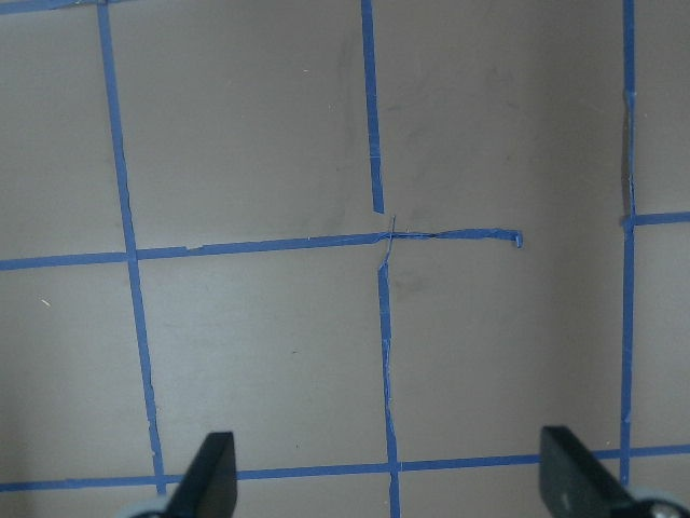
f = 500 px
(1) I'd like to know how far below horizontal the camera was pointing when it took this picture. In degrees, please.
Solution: 82
